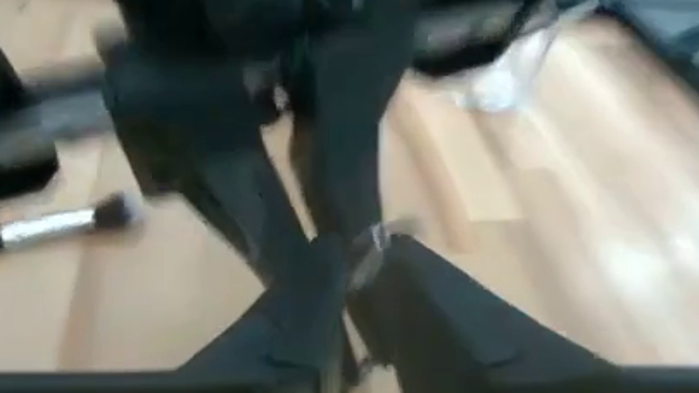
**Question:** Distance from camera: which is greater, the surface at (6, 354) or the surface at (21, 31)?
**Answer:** the surface at (21, 31)

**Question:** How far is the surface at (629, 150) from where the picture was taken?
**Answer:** 45.8 cm

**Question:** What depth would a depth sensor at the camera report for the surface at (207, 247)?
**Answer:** 31.1 cm

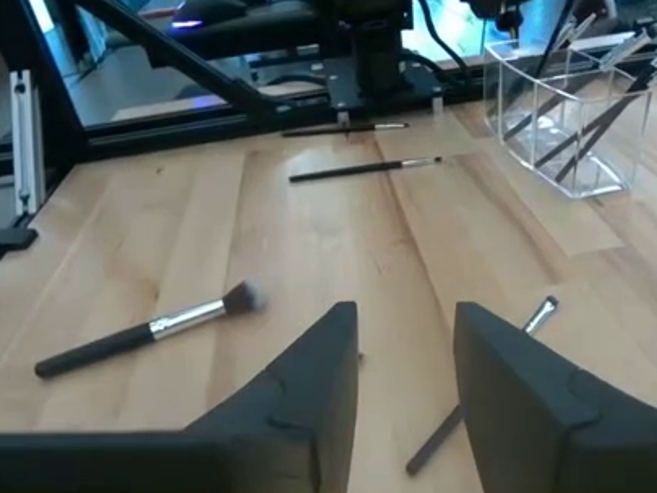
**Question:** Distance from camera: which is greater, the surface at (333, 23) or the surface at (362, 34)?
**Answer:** the surface at (333, 23)

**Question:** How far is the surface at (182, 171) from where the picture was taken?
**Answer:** 54.4 cm

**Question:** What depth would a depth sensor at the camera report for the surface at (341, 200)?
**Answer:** 44.7 cm

